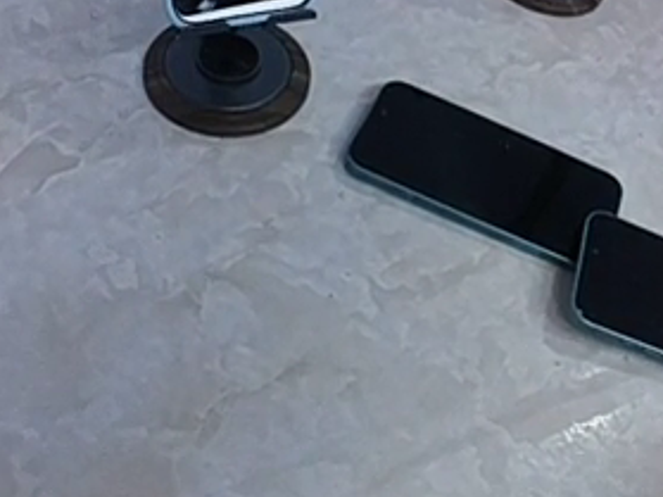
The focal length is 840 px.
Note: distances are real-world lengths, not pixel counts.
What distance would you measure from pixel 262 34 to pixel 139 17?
0.077m

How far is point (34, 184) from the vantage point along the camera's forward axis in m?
0.401

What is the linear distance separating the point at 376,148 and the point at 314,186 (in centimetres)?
3.9

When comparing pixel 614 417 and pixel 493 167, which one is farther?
pixel 493 167

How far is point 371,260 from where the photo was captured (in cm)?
40.7

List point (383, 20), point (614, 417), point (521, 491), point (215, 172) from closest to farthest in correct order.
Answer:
point (521, 491) → point (614, 417) → point (215, 172) → point (383, 20)

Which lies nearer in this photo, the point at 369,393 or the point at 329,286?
the point at 369,393

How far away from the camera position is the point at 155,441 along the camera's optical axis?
0.340 m

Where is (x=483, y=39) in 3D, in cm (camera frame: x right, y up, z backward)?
(9.5, 13.1, -51.2)

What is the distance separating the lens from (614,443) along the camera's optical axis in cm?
36.6

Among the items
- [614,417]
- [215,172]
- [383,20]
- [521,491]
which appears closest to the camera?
[521,491]

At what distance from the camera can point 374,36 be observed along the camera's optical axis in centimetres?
49.6

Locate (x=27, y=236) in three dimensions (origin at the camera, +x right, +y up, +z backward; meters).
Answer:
(-0.145, 0.003, -0.384)

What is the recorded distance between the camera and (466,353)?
0.385 m

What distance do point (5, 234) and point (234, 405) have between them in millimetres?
137

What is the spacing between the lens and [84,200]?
1.317 feet

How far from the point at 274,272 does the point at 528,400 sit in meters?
0.132

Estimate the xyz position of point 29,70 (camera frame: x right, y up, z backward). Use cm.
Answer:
(-17.0, 9.5, -44.3)

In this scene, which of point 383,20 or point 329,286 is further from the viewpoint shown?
point 383,20

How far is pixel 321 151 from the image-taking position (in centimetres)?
44.0

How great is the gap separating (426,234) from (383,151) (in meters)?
0.050

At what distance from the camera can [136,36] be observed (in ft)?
1.539

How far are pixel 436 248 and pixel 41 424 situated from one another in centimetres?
20.5
